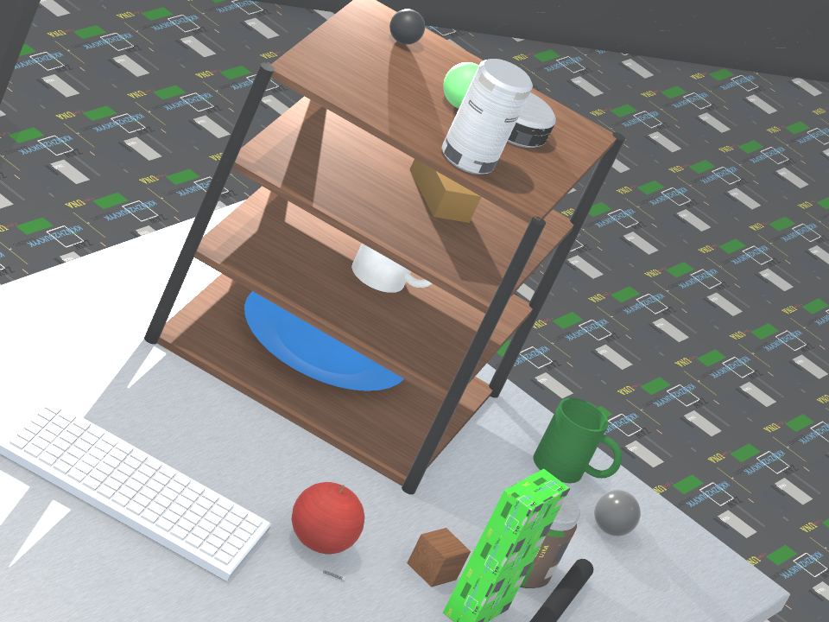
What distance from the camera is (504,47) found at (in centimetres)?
738.3

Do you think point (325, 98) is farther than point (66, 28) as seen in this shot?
No

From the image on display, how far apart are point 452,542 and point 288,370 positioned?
0.367m

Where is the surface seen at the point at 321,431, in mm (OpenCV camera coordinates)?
(-111, 145, 4276)

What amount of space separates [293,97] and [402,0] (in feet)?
1.704

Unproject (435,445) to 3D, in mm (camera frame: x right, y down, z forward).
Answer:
(25, 159, 4220)

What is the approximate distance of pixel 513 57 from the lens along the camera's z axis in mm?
7358

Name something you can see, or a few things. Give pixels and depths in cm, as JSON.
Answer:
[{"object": "keyboard", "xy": [135, 488], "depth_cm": 401.4}, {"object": "can", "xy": [487, 116], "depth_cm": 405.5}]

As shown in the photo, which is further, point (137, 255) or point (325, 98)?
point (137, 255)

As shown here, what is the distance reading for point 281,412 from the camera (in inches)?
168.75

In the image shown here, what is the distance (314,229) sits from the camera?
14.429ft

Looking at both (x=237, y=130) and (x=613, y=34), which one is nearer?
(x=237, y=130)

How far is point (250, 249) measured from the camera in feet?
14.101

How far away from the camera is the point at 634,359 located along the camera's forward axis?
651.1 cm

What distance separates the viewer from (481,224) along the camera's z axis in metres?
4.292

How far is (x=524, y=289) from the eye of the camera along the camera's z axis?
6567 mm

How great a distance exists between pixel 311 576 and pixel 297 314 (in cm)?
35.4

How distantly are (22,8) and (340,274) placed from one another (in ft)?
4.136
